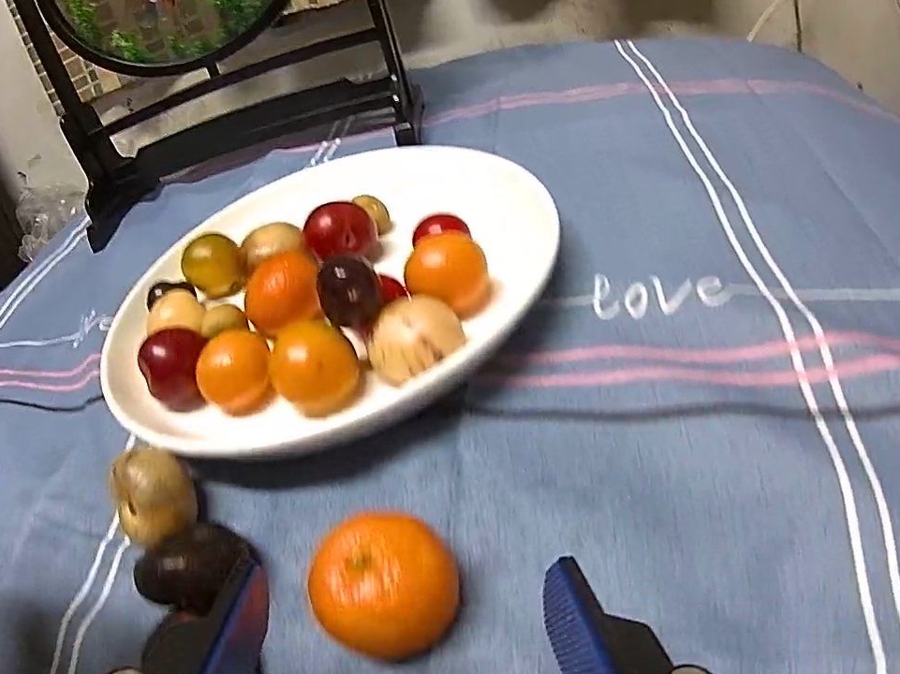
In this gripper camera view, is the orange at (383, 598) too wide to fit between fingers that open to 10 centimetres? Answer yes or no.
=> No
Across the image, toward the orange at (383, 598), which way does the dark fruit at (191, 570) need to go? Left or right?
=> Right
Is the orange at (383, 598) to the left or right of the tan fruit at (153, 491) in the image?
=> Right
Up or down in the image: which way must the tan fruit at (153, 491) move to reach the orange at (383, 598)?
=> Down
